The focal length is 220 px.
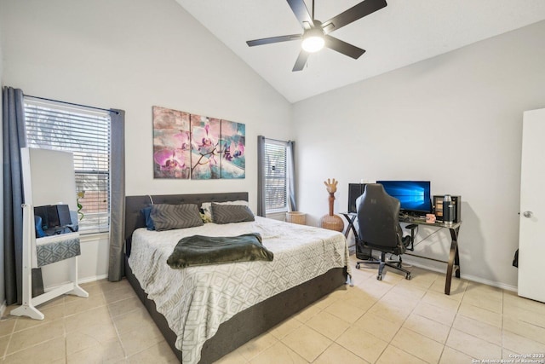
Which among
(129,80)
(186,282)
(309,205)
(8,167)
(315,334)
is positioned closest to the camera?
(186,282)

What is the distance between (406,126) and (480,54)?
1127 millimetres

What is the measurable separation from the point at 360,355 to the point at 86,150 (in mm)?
3618

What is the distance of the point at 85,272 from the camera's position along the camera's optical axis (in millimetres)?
2795

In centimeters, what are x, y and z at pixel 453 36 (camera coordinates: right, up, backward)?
(227, 183, -280)

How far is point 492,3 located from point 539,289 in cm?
306

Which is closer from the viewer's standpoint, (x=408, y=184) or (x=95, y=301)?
(x=95, y=301)

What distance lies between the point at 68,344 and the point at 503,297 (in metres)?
4.21

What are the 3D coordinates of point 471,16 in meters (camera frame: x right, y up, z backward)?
(2.26, 1.87, -2.53)

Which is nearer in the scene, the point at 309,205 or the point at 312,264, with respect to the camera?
the point at 312,264

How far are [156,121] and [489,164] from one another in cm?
445

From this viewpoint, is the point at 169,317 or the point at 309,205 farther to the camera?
the point at 309,205

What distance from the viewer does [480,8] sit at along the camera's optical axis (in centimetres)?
244

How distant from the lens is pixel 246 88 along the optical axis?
430cm

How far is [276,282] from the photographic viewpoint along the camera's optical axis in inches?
75.2

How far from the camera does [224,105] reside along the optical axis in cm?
397

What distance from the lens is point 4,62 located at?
2.30m

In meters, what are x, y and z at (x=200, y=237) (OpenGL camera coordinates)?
(-0.73, -0.56, -2.27)

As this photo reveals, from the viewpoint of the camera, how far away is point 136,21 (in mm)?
3055

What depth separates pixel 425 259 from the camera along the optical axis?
10.9 ft

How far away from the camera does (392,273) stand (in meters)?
3.15

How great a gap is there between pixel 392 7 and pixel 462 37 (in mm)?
1032

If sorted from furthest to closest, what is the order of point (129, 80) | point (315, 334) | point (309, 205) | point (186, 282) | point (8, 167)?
point (309, 205), point (129, 80), point (8, 167), point (315, 334), point (186, 282)
